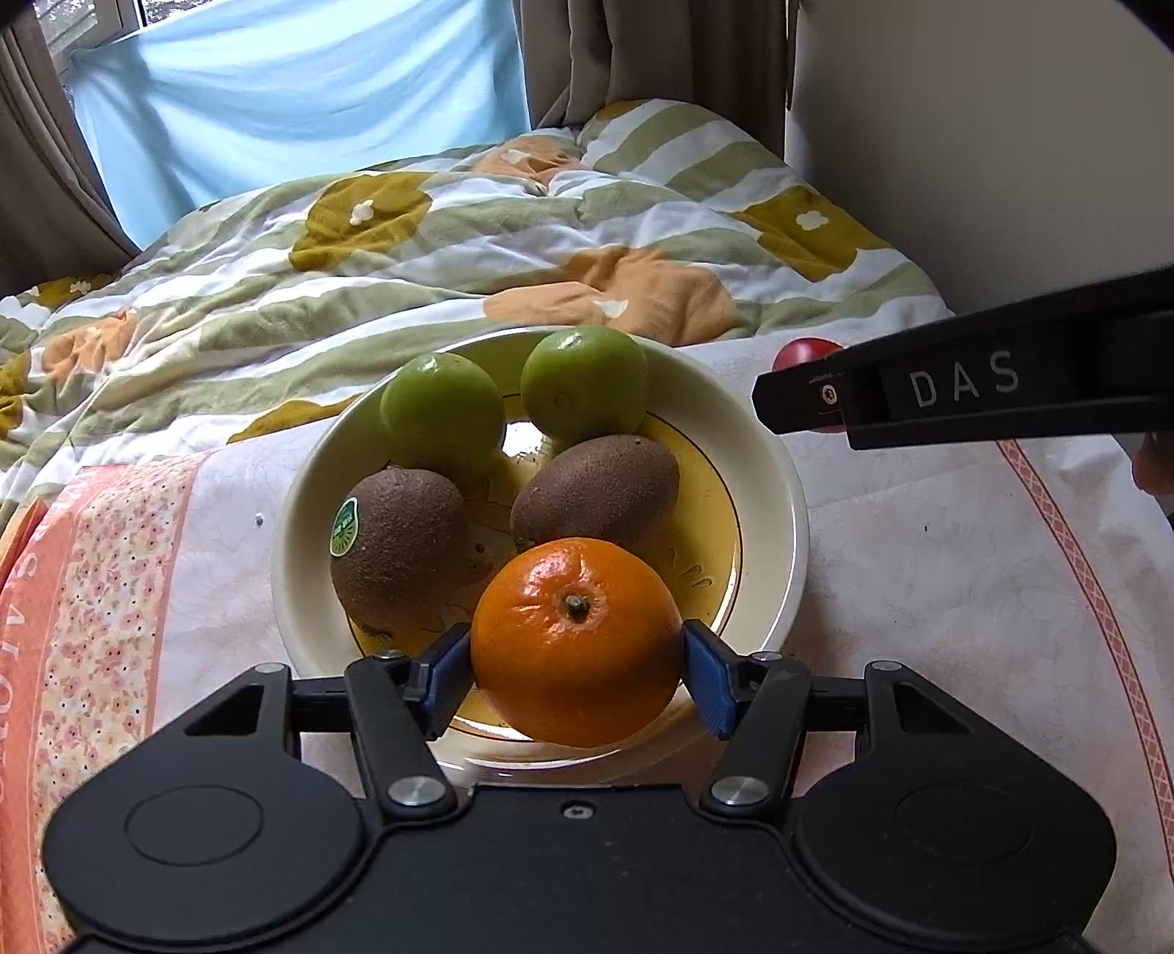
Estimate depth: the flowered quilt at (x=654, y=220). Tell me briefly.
The depth of the flowered quilt at (x=654, y=220) is 66.6 cm.
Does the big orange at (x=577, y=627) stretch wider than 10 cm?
no
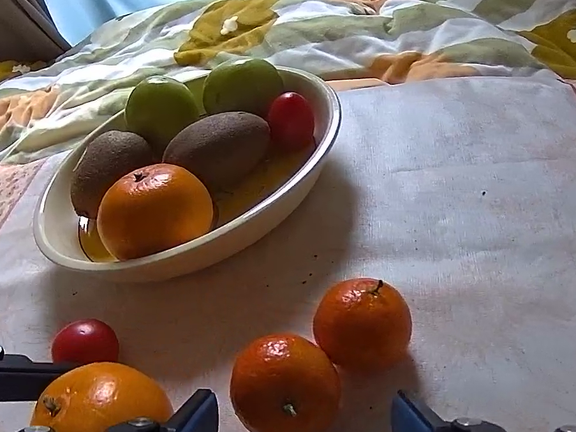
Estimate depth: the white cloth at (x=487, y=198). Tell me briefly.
The depth of the white cloth at (x=487, y=198) is 23.1 cm.
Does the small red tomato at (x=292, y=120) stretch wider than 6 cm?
no
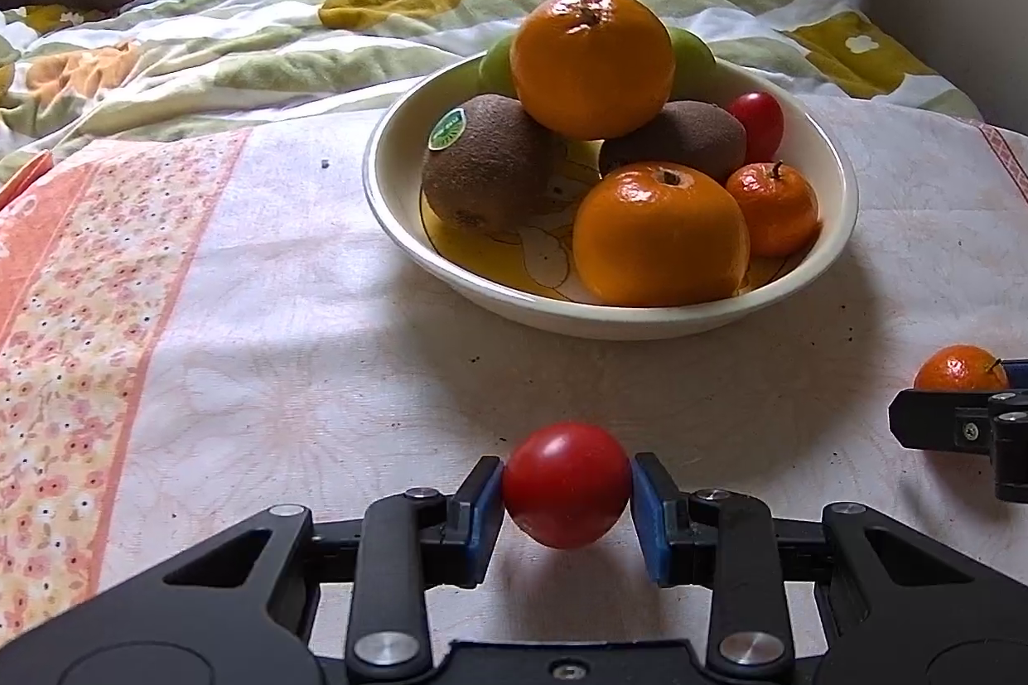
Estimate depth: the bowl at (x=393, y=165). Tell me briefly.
The depth of the bowl at (x=393, y=165) is 24.0 cm.
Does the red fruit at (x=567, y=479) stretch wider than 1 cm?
yes
